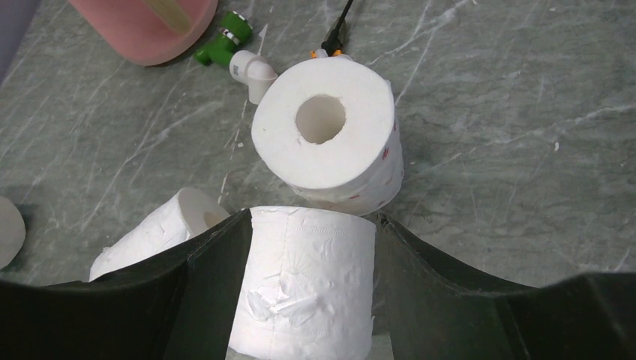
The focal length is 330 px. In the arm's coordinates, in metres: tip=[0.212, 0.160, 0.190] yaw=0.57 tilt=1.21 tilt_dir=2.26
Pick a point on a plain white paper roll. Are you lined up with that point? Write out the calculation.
Plain white paper roll: at (179, 220)
Where the gripper would land, going straight down: (357, 244)
Gap right in the picture ≈ -0.143 m
Gap up in the picture ≈ 0.022 m
Picture right, in the arm's axes = (cos(yaw), sin(yaw)) = (cos(0.57), sin(0.57)) = (0.842, 0.540)
Picture up, in the arm's axes = (-sin(yaw), cos(yaw)) = (-0.540, 0.842)
Move = gap right × picture right + gap up × picture up = -0.143 × (0.842, 0.540) + 0.022 × (-0.540, 0.842) = (-0.132, -0.059) m
Goal = tip + move = (0.212, 0.160) + (-0.132, -0.059) = (0.080, 0.101) m
Distance to move = √((-0.132)² + (-0.059)²) = 0.145 m
Lined up (within 0.02 m)? 0.145 ≥ 0.02, so no
